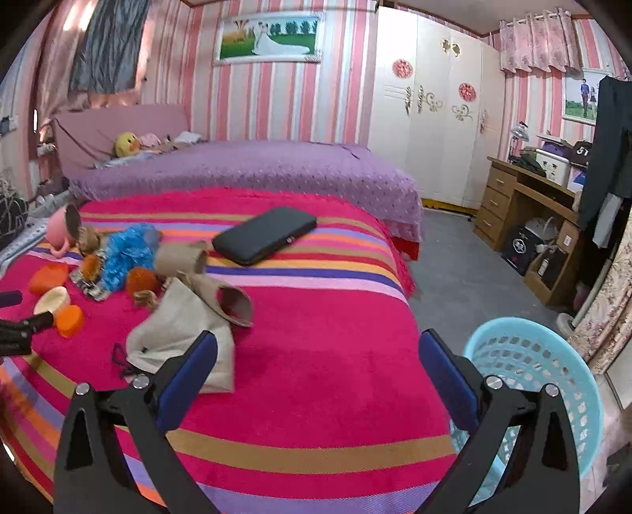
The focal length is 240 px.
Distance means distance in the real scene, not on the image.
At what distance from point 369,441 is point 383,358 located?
75 mm

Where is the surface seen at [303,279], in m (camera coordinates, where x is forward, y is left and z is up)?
(0.269, 0.015, -0.022)

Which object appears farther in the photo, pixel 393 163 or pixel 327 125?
pixel 327 125

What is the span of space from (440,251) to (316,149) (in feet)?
3.73

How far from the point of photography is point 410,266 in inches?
52.37

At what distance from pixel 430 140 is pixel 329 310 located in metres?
2.49

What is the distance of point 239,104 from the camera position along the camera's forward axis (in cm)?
242.1

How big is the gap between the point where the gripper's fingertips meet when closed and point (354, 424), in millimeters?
77

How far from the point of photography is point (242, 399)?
14.4 cm

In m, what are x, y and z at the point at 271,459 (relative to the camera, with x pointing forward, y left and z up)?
(0.110, 0.028, -0.122)

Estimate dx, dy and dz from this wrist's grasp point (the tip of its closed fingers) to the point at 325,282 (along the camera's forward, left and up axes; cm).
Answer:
(13.9, -0.9, 1.1)

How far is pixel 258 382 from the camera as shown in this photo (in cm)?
15.8

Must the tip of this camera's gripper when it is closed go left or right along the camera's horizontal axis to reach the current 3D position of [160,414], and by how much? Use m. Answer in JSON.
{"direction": "left", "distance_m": 0.050}

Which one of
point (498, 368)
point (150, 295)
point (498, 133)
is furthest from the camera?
point (498, 133)

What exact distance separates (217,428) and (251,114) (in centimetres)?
310.1

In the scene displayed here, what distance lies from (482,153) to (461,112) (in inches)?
20.20

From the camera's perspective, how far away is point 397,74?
5.708ft

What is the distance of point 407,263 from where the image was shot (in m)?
1.35

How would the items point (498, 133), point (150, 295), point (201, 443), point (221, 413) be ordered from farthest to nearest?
1. point (498, 133)
2. point (150, 295)
3. point (221, 413)
4. point (201, 443)

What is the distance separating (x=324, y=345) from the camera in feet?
0.64

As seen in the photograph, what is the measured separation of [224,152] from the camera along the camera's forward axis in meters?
1.46

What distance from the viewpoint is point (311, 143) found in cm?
221.2

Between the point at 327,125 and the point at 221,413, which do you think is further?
the point at 327,125

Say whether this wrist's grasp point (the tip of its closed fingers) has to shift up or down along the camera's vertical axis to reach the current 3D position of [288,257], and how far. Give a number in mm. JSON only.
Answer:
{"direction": "up", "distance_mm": 39}

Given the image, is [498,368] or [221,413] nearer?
[221,413]

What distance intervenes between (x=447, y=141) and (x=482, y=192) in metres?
0.74

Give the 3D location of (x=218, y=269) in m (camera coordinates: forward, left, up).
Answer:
(0.276, 0.118, -0.011)
